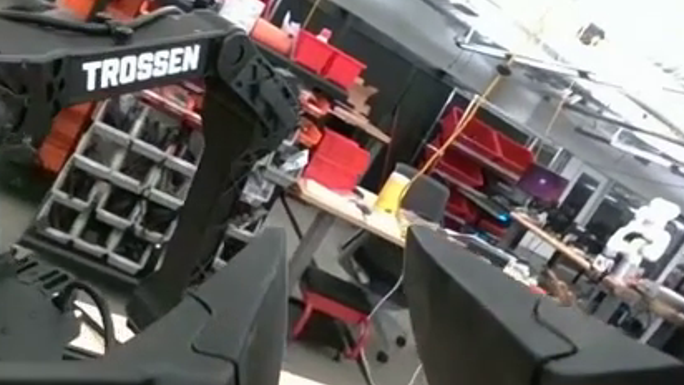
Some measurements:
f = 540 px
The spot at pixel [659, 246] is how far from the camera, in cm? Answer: 339.8 cm.
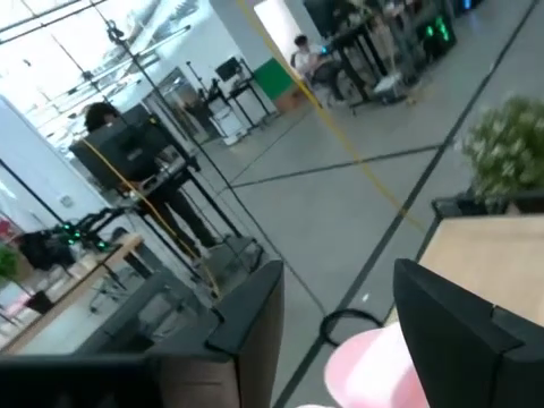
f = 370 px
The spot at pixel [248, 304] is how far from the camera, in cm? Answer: 7.5 cm.
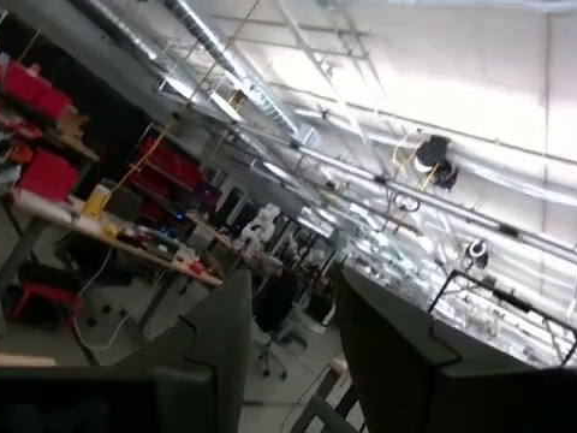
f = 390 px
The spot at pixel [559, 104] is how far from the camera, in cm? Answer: 284.1 cm.
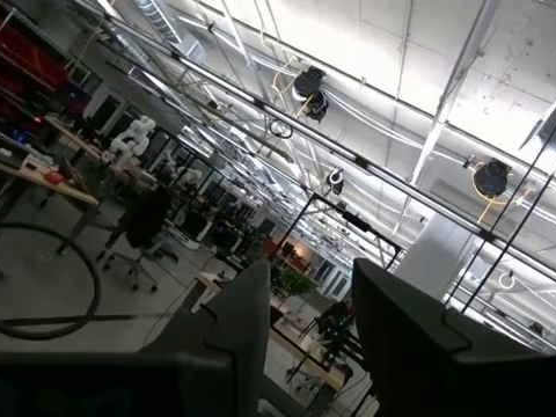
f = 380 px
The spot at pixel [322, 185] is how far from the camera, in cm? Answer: 531.3 cm.
